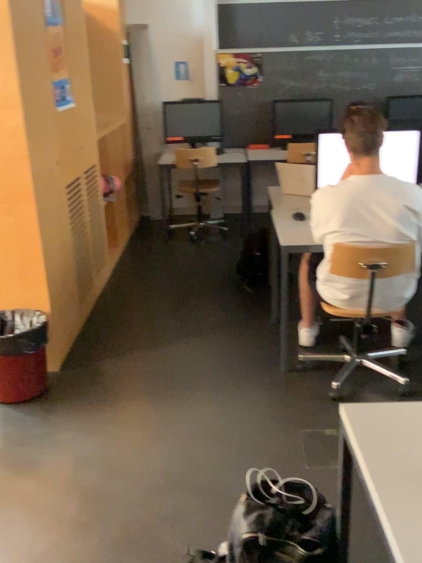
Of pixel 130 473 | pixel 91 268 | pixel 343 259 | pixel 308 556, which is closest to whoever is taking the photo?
pixel 308 556

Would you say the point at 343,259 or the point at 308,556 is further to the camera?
the point at 343,259

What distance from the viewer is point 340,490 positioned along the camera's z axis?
1.82 metres

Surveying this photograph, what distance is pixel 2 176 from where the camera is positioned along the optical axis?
10.4 feet

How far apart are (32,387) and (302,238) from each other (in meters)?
1.51

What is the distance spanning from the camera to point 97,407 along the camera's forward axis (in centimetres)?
305

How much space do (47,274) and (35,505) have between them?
1.31m

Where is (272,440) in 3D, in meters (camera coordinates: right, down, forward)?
(0.27, 0.69, 2.73)

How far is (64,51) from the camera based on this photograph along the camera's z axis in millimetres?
3795

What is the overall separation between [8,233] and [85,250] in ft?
3.46

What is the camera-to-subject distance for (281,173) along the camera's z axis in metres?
4.04

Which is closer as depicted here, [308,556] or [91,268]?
[308,556]

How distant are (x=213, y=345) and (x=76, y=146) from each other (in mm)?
1573

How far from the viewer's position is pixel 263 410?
9.71 feet

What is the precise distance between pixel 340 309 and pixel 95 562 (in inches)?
61.1

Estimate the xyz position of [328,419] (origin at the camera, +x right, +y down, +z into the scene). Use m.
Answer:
(0.55, 0.64, 2.89)

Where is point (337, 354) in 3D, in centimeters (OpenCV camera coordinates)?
(68, 39, 335)

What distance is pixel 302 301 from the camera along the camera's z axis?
3.59 metres

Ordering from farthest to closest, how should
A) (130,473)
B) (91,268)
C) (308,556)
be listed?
(91,268), (130,473), (308,556)

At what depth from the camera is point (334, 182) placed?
9.62ft

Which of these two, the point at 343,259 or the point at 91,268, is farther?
the point at 91,268

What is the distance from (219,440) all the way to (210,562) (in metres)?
0.77

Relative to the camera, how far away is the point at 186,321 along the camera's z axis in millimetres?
4020
